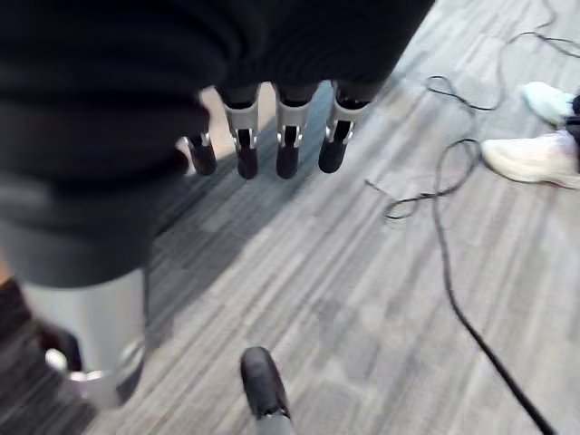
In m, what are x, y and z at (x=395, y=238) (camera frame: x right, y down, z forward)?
(0.299, 0.013, 0.760)

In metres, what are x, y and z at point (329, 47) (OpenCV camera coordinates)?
(0.012, -0.049, 0.074)

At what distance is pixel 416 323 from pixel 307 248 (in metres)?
0.312

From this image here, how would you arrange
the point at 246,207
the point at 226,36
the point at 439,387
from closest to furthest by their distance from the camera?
the point at 226,36, the point at 439,387, the point at 246,207

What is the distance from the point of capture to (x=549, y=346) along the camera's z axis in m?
0.662

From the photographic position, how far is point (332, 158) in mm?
155

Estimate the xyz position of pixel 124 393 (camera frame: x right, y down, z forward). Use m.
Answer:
(-0.069, 0.069, 0.123)

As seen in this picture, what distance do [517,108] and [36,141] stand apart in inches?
52.27

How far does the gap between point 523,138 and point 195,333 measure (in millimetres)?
1153

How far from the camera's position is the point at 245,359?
60.8 cm

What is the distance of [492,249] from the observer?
76.3cm

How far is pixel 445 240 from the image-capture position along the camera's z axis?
2.513ft

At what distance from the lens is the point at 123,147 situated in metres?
0.066

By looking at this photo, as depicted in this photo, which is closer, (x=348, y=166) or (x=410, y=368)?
(x=410, y=368)

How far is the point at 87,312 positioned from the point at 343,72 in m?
0.108

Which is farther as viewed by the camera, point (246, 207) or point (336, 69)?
point (246, 207)

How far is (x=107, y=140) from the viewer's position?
0.206 feet

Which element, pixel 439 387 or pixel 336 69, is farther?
pixel 439 387

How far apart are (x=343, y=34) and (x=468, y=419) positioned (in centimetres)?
78.5

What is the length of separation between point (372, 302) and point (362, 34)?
68.5 centimetres

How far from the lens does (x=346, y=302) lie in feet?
2.261

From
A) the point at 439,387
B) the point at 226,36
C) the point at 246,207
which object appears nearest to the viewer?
the point at 226,36

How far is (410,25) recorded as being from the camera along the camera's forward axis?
0.242 ft
